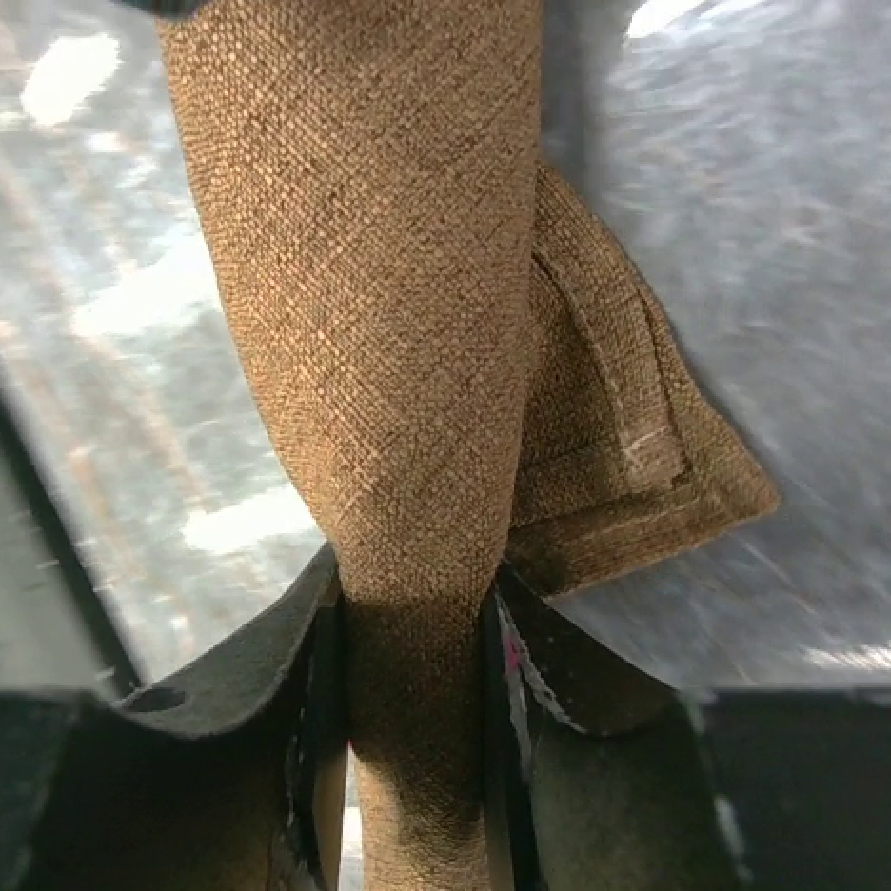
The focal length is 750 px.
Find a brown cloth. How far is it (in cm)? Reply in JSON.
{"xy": [475, 391], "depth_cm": 9.9}
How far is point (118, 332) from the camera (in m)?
0.187
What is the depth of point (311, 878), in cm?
8.4
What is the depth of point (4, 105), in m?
0.180
